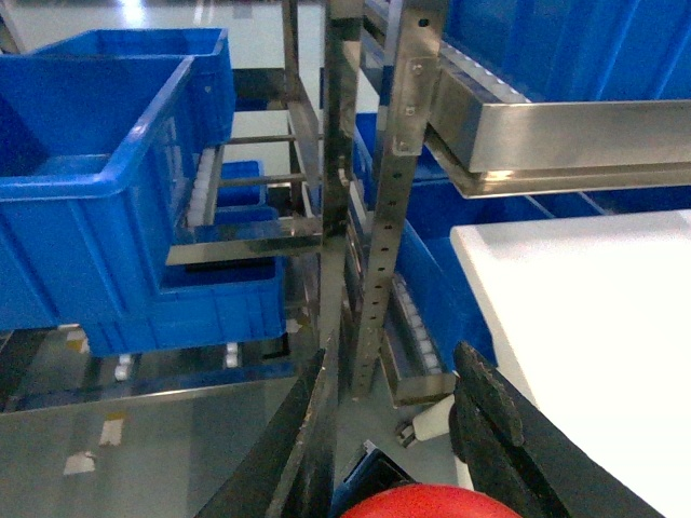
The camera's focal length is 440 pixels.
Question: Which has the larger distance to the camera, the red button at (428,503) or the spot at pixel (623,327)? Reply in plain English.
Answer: Depth comparison of the red button at (428,503) and the spot at pixel (623,327): the farther is the spot at pixel (623,327).

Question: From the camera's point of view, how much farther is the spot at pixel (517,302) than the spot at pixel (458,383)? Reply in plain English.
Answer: From the camera, the spot at pixel (517,302) is more distant than the spot at pixel (458,383) by 382 millimetres.

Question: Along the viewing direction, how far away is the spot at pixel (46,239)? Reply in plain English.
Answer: From the lens, the spot at pixel (46,239) is about 387 millimetres away.

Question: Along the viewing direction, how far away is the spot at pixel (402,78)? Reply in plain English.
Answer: The camera depth at the spot at pixel (402,78) is 514 millimetres.

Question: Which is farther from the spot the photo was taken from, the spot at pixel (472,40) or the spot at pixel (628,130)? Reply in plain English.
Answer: Of the pair the spot at pixel (472,40) and the spot at pixel (628,130), the one farther out is the spot at pixel (472,40).

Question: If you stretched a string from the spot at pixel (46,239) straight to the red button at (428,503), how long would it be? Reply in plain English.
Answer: The estimated distance from the red button at (428,503) to the spot at pixel (46,239) is 437 millimetres.

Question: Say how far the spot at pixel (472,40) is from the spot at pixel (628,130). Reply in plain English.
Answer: distance from the spot at pixel (472,40) to the spot at pixel (628,130) is roughly 278 millimetres

